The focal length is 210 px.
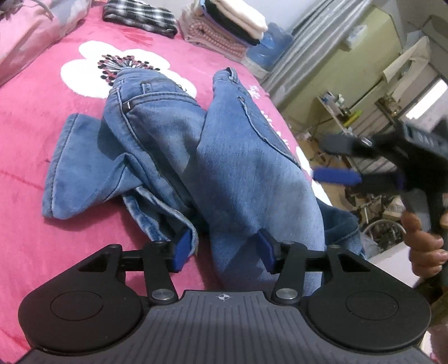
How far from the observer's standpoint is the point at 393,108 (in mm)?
2042

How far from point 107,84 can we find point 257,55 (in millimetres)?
1573

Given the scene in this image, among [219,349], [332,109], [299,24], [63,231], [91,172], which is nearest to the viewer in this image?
[219,349]

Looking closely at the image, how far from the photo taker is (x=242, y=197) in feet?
0.46

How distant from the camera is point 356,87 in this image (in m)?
1.72

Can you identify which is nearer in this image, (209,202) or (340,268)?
(340,268)

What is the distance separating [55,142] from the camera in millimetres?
151

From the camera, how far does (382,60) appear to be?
1401 mm

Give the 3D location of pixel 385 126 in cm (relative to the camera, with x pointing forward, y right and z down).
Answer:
(218.1, 222.0, -80.1)

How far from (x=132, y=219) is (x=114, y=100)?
0.11 metres

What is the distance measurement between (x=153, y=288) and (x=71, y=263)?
104mm

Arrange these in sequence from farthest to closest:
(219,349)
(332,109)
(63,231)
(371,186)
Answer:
(332,109) > (371,186) > (63,231) > (219,349)

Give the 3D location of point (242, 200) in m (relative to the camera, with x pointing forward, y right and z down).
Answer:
(0.139, 0.012, 0.011)

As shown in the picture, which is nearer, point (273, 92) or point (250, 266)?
point (250, 266)

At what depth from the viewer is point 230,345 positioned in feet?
0.13

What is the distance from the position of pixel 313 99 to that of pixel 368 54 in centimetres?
78.1

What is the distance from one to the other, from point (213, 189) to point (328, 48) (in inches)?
66.03

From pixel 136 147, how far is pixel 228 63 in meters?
0.54

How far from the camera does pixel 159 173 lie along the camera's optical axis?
0.541ft

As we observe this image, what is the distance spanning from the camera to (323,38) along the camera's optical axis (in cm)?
117.5

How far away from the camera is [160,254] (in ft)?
0.29

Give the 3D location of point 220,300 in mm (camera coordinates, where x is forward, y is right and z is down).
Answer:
(60, -1, 37)

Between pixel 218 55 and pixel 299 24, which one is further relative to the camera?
pixel 299 24
